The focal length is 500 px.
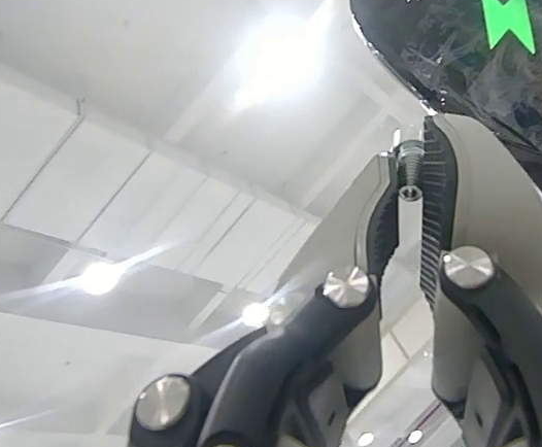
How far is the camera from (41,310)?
5.381 metres

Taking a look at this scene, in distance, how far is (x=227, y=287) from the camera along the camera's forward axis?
554.6 centimetres

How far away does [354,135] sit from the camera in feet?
15.069

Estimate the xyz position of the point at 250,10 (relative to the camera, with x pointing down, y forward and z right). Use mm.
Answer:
(-1669, 3804, -146)

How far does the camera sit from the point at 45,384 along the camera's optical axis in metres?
5.734

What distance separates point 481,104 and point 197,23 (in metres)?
3.907

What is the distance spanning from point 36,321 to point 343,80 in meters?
3.630

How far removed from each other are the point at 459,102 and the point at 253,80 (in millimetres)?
4025

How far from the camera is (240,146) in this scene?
459.9 centimetres

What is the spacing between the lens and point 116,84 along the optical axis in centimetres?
420.9

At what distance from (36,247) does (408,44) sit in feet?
17.364

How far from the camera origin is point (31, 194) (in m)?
4.687

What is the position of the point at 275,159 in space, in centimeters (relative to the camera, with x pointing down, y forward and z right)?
(-61.5, 471.0, 8.7)

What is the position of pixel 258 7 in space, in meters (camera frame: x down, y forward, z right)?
(-1.693, 3.790, -0.091)

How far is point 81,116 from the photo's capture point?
426.4 centimetres

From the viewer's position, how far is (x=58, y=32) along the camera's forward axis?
12.770 ft
